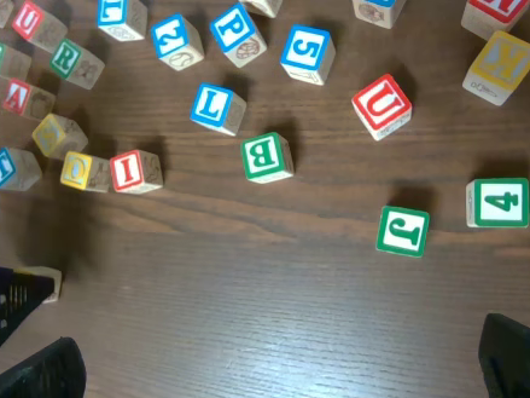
If someone viewed this photo upside down, would the white blue-L cube at [236, 30] look higher than the blue-lettered cube at [219, 108] to them?

no

If the image were rotated 180 degrees, which side would the yellow-topped cube at [508, 56] be on, right or left?

left

In pixel coordinates where y counts downward from the top row, which of the white blue-L cube at [236, 30] or the blue-lettered cube at [219, 108] has the larger y value?

the blue-lettered cube

If the yellow-topped cube at [508, 56] were pushed straight toward the blue-lettered cube at [219, 108], which way would it move from the camera's view, left or right?

left

